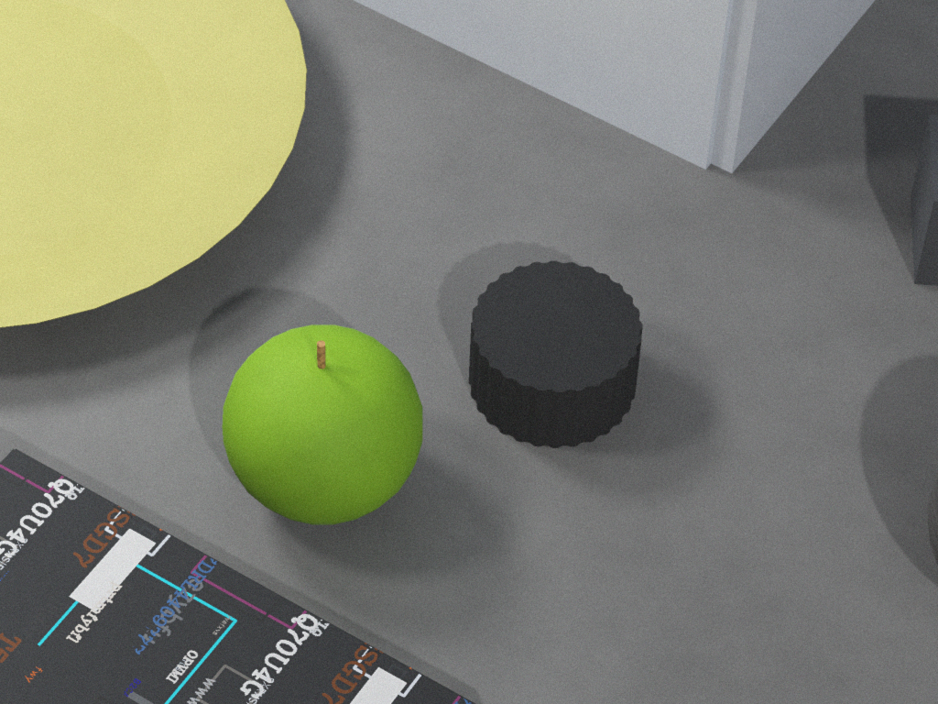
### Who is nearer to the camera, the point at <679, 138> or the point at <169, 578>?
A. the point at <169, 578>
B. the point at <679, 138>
A

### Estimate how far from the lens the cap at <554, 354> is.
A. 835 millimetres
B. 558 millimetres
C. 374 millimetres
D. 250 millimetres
A

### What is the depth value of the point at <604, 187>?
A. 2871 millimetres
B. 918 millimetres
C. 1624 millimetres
B

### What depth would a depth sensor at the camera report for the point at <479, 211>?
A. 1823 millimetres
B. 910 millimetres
B

